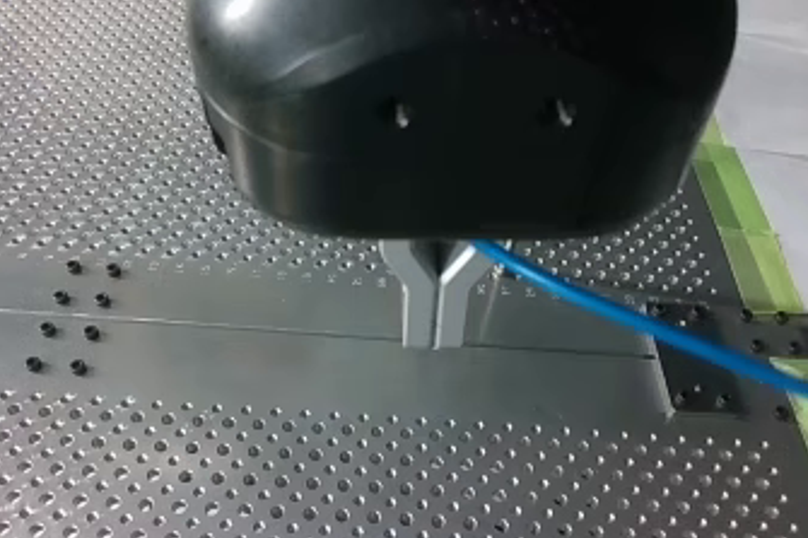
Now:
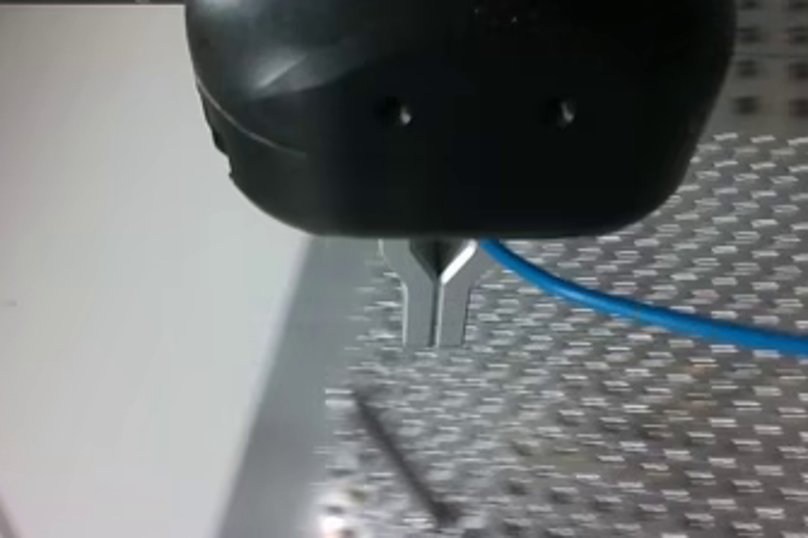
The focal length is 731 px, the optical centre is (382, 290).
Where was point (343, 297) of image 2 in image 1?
out of view
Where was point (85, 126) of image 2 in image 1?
out of view
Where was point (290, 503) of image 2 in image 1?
out of view
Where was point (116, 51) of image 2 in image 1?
out of view
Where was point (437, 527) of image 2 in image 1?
out of view
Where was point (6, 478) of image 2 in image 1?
out of view
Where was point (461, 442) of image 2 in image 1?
out of view
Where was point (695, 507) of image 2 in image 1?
out of view
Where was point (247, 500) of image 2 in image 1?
out of view
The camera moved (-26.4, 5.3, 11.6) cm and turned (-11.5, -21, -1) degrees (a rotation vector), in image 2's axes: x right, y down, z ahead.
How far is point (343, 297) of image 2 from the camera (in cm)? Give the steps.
Same point in image 1: out of view, so can't triangulate
Estimated depth ≈ 44.1 cm
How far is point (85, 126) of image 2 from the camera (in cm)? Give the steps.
Same point in image 1: out of view, so can't triangulate
Estimated depth ≈ 56.8 cm
